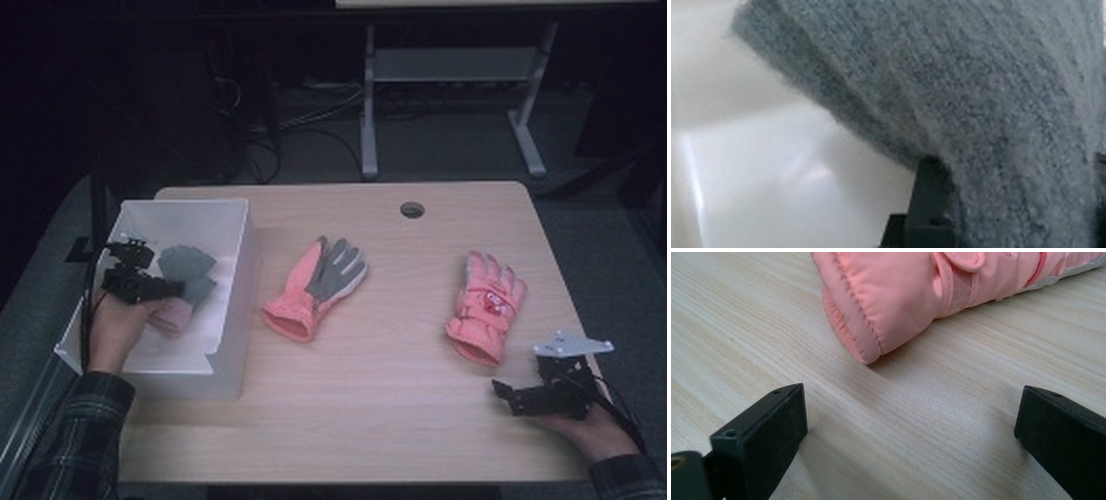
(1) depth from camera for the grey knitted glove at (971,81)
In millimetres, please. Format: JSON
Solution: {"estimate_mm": 91}
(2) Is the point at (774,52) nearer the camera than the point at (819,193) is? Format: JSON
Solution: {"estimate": true}
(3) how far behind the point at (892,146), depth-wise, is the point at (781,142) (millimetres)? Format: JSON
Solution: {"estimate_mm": 59}
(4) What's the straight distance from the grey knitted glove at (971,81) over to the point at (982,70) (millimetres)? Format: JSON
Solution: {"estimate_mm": 3}
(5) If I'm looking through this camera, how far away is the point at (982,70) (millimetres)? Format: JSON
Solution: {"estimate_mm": 91}
